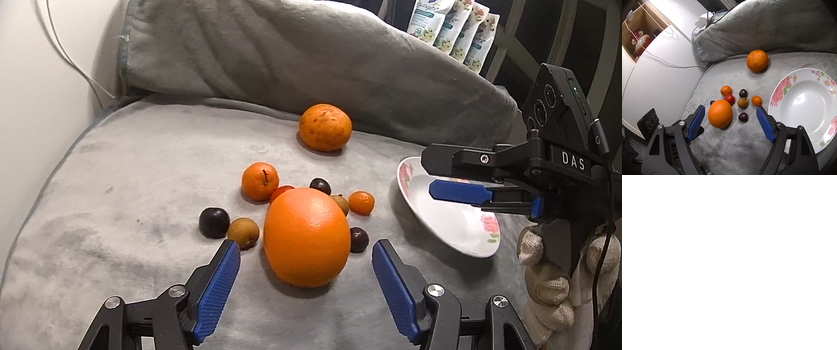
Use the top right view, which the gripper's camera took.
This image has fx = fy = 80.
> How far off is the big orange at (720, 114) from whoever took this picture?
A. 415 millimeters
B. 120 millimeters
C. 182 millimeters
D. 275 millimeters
C
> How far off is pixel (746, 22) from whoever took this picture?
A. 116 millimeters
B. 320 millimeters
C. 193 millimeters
C
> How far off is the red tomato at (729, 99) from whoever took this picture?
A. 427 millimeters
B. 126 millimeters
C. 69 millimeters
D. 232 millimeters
D
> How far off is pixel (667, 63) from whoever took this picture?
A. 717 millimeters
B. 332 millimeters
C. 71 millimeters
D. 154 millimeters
B
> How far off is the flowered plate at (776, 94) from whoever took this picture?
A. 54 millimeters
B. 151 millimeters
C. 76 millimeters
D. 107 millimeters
B
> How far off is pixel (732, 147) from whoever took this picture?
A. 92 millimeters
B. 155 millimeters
B
